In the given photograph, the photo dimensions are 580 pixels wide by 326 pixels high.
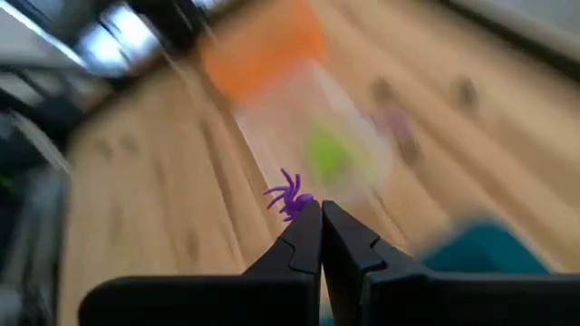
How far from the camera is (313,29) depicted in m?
0.491

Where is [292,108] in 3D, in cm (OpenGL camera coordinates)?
(-0.5, 8.4, -45.1)

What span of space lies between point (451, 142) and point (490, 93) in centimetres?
7.5

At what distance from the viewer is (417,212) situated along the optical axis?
0.306m

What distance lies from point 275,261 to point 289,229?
1.7cm

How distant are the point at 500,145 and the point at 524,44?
0.134m

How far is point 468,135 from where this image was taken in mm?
321

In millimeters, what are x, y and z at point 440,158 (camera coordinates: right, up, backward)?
(159, 6, -322)

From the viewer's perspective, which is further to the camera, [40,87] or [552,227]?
[40,87]

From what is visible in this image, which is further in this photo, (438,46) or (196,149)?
(196,149)

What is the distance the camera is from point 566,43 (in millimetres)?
314

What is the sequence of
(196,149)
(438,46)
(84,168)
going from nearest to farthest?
1. (438,46)
2. (196,149)
3. (84,168)

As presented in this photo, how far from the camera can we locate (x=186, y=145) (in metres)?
0.515

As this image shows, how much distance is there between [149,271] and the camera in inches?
16.36

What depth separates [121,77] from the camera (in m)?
0.666

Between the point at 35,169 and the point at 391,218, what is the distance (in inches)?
32.49

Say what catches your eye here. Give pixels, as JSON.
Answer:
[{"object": "purple spider", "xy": [289, 196]}]

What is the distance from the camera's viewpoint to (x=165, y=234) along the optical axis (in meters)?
0.436
